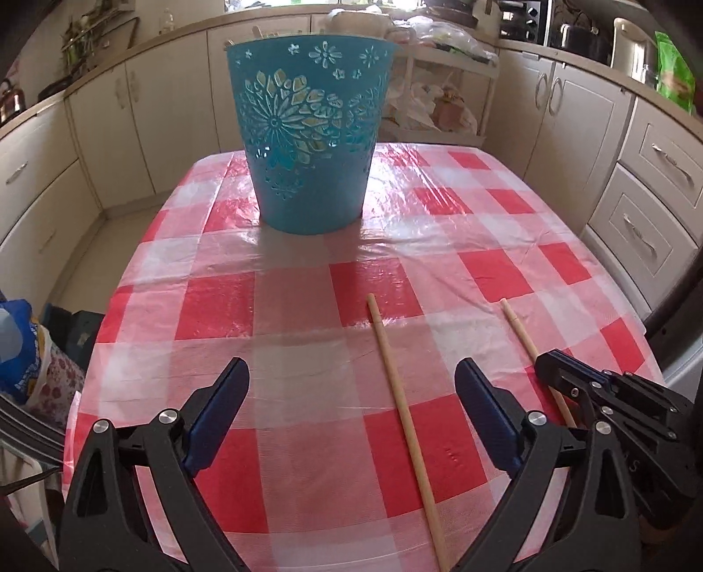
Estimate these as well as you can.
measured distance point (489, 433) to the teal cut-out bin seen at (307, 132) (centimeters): 18.6
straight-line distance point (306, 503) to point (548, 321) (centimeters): 20.9
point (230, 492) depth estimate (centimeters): 9.4
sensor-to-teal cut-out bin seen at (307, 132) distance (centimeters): 15.4
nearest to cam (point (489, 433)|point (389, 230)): point (489, 433)
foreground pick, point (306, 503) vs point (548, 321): point (306, 503)
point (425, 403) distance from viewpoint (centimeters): 13.5
